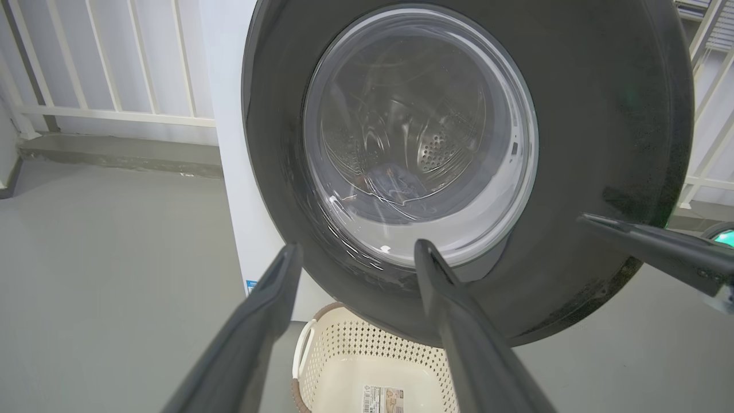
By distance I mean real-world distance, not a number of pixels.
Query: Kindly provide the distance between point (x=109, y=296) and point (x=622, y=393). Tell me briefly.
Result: roughly 112.0 centimeters
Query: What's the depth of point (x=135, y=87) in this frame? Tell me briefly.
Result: Depth: 105.1 centimeters.
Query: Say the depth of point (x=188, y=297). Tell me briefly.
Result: It's about 65.2 centimeters away.
